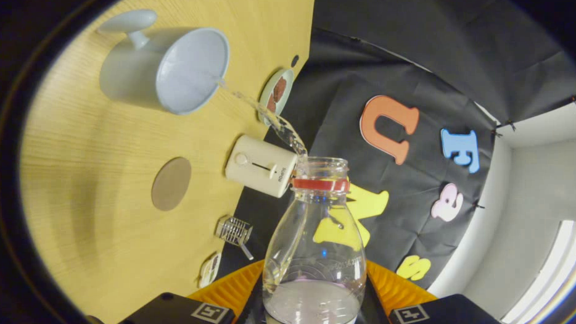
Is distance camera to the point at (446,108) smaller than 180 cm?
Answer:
yes
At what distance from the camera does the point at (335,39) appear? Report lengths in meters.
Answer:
0.775 m
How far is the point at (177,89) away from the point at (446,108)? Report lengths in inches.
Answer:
47.2 in
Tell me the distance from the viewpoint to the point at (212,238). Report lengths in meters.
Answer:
0.559 m
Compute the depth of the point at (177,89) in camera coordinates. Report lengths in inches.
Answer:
4.1 in
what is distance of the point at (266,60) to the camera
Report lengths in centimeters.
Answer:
38.8 cm
